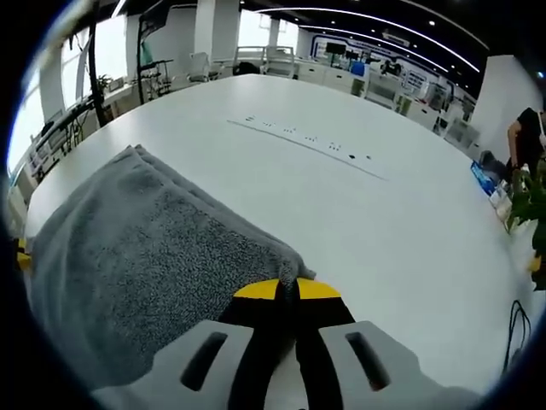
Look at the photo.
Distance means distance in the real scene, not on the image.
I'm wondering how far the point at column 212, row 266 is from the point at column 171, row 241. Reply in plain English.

42 mm

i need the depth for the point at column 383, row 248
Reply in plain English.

Around 154 mm.

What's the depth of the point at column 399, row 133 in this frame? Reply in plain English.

It's 400 mm away.

